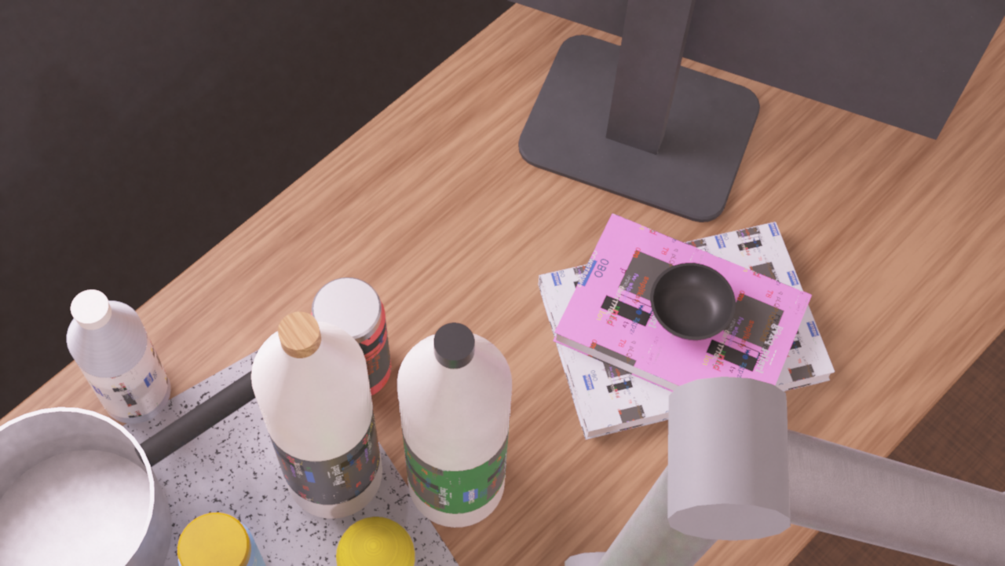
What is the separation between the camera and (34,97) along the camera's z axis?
1.364 metres

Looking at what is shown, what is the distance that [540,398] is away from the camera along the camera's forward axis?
1345 millimetres

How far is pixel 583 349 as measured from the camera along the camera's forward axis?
4.389 feet

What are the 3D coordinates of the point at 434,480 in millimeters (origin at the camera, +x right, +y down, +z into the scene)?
(-56, 163, 1180)

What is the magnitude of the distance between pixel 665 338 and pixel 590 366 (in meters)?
0.074

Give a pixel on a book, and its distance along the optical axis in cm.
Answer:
(636, 336), 133.0 cm

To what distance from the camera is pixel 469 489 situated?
1.196 metres

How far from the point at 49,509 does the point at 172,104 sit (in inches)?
18.78

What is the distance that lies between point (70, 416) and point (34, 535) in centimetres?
12.2

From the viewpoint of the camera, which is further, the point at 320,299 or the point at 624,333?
the point at 624,333

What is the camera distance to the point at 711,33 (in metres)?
1.299

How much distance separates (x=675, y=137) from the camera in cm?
146.5

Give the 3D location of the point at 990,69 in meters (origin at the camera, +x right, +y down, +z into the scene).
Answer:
(0.519, -0.227, 1.524)

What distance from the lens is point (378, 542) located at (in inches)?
47.62

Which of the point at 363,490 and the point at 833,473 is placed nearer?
the point at 833,473

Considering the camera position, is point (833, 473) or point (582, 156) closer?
point (833, 473)

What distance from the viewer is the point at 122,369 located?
121.9cm

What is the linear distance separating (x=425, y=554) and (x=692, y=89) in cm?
56.1
